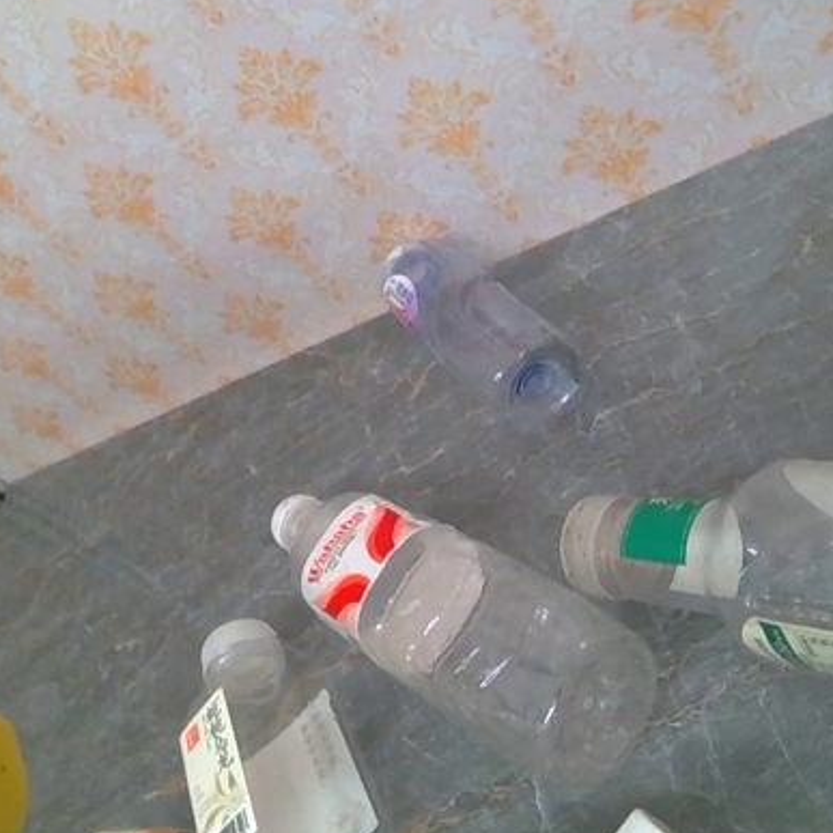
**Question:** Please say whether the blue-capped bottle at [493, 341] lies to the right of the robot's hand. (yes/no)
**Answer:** yes

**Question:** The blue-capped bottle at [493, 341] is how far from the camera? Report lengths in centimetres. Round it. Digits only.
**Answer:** 41

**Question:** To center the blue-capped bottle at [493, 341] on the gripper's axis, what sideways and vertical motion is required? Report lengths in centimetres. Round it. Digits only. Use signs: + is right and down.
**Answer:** 3, 6

